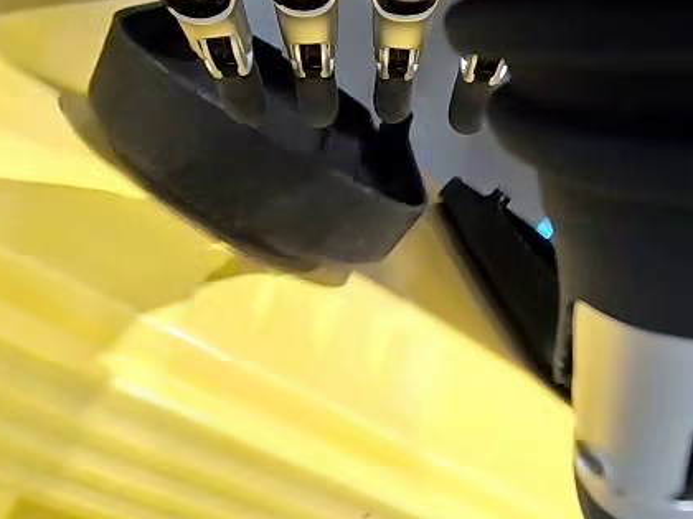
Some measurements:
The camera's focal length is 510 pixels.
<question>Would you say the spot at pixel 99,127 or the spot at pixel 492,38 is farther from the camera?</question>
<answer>the spot at pixel 99,127</answer>
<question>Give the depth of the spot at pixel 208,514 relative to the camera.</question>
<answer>126 millimeters</answer>
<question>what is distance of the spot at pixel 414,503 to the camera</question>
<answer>134 millimeters</answer>
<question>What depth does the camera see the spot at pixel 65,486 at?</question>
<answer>116 millimeters</answer>
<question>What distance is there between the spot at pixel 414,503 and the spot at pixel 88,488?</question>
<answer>79 millimeters</answer>
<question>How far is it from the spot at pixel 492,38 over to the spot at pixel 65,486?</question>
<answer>125 millimeters</answer>
